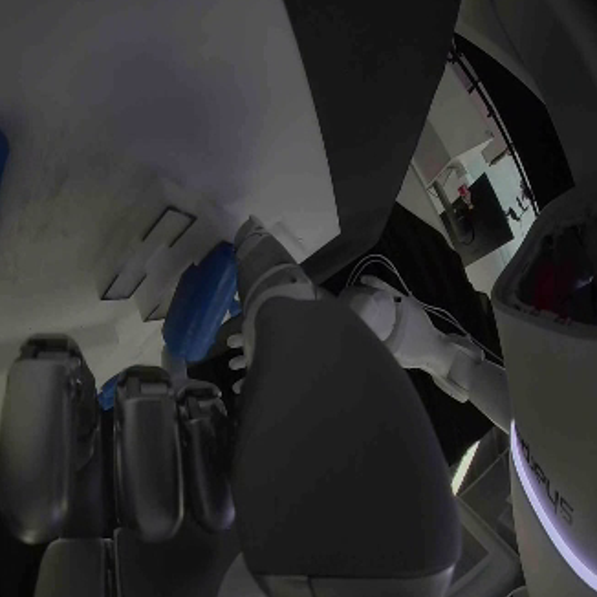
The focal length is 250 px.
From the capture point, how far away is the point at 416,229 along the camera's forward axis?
129.2 centimetres

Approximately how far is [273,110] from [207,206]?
1.81 inches

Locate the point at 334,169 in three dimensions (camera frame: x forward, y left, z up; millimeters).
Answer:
(173, -27, 73)

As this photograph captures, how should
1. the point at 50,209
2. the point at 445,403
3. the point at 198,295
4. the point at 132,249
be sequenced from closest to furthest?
the point at 50,209 < the point at 132,249 < the point at 198,295 < the point at 445,403

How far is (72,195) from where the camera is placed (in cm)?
5.5

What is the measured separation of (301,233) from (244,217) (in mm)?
97

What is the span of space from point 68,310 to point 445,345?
62.3cm

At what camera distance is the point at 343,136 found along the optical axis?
144 millimetres

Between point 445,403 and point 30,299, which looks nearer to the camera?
point 30,299

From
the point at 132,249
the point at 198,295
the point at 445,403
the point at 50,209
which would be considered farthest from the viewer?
the point at 445,403

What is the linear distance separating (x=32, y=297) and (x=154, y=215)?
0.206ft

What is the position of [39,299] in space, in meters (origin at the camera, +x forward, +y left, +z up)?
(0.068, 0.110, 0.006)

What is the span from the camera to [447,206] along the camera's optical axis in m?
1.421

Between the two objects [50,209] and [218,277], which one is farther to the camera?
[218,277]

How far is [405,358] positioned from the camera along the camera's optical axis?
48.5 cm

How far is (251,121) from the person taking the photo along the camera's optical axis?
0.299 ft

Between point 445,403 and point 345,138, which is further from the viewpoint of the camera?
point 445,403

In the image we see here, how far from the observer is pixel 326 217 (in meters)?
0.247

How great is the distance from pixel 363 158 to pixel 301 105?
103 mm

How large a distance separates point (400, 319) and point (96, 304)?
1.565 feet

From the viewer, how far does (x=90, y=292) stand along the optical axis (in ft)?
0.304

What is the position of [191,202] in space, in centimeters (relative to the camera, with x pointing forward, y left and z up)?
(10.1, 4.6, 3.6)

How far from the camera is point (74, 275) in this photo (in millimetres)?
78
